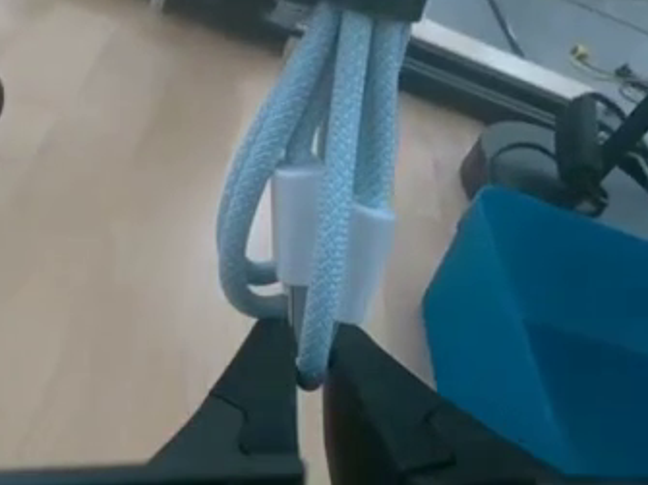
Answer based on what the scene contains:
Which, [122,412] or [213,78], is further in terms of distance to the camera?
[213,78]

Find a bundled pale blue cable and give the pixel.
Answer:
(318, 128)

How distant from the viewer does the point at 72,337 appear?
23.5 centimetres

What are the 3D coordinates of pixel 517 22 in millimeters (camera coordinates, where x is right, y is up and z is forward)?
(999, 1154, 3448)

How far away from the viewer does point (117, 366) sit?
23.5 cm

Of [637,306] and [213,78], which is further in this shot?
[213,78]

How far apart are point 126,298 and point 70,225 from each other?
48 mm

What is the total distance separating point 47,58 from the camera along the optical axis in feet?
1.19

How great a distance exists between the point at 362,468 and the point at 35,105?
1.044 feet

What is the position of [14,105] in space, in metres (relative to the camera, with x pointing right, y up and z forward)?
(-0.165, 0.073, 0.320)

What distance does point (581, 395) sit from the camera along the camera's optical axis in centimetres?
33.5

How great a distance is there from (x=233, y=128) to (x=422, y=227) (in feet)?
0.43

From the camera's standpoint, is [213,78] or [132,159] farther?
[213,78]

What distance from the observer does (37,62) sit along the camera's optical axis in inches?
14.03

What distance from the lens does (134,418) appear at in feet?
0.73

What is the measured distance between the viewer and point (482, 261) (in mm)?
278

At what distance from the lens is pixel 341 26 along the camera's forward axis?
0.09m

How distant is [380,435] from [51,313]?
205mm
